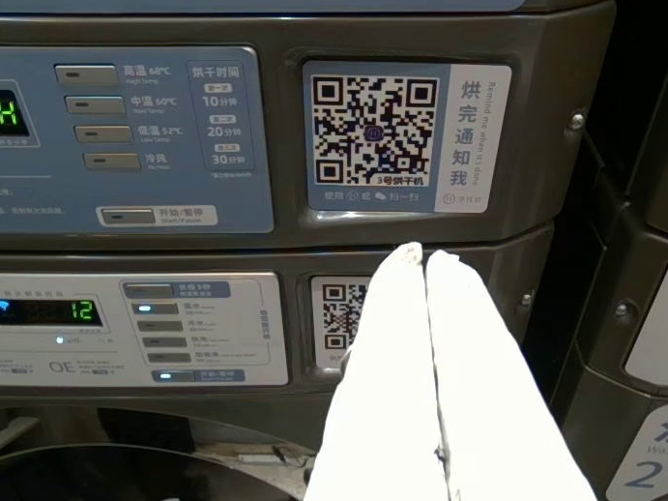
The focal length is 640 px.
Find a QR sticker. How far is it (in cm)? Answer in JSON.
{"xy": [376, 110], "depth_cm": 31.6}
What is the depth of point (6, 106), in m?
0.30
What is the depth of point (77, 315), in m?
0.40
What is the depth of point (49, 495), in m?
0.60
